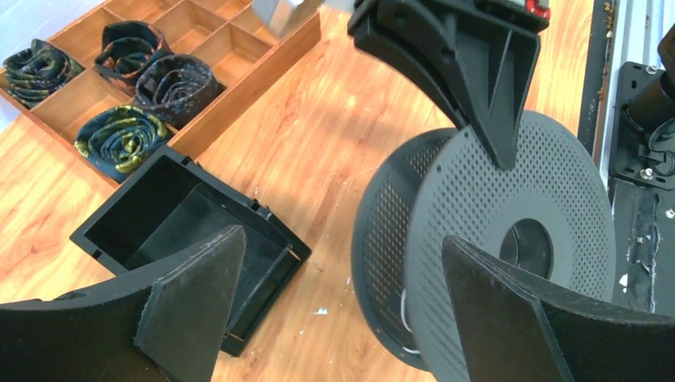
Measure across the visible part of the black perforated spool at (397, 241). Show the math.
Actual size ≈ 15.4 cm
Edges: (384, 346), (410, 140)
Size in the image = √((410 - 384)² + (346 - 140)²) = 208 px
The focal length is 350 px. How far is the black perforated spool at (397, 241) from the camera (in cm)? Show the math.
Depth = focal length · actual size / size in the image = 350 · 15.4 / 208 = 25.9 cm
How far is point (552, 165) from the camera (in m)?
0.234
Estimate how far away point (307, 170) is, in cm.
42.3
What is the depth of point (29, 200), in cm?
40.5
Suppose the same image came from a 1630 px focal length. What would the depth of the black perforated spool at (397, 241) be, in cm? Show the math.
Depth = focal length · actual size / size in the image = 1630 · 15.4 / 208 = 120.7 cm
